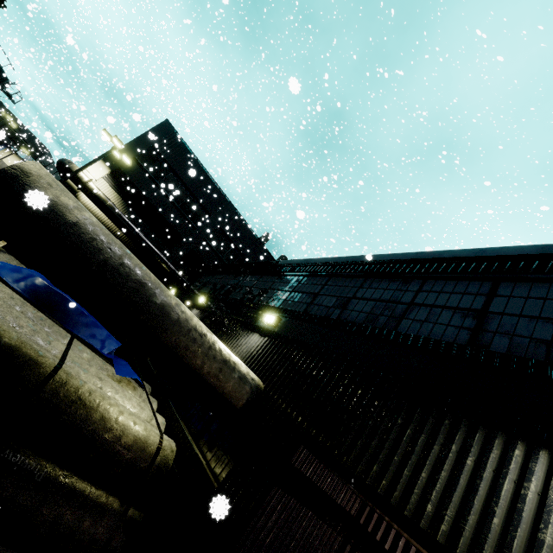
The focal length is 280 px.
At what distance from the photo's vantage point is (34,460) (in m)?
3.96

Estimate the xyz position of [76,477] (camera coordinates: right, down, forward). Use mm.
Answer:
(-3100, 3113, 4285)

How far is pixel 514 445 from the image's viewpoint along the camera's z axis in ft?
9.18

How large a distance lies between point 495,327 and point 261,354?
180 inches

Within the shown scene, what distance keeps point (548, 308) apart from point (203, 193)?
951 inches

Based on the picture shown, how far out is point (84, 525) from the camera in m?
4.06

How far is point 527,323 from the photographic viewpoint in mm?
3744

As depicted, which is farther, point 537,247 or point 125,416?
point 125,416

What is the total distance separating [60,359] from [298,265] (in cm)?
660

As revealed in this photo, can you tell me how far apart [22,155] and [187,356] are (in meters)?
73.9

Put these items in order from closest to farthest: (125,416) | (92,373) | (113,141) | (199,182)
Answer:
(125,416), (92,373), (113,141), (199,182)

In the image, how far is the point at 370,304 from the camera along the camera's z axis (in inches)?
233

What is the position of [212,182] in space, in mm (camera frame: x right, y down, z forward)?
(-5748, -8371, 24688)

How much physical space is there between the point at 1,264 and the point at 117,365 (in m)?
3.50

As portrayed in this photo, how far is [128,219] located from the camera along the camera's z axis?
20.2m

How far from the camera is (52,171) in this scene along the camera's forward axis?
77.2m

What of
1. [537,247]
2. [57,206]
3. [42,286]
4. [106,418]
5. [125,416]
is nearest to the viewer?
[57,206]

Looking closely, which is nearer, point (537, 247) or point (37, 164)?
point (37, 164)

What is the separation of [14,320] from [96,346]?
228 centimetres

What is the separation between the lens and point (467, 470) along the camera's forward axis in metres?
2.87

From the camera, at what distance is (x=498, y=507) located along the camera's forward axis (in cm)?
254

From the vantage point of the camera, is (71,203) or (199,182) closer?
(71,203)

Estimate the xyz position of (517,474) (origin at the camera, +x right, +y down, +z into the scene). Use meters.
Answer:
(2.29, 1.89, 2.63)
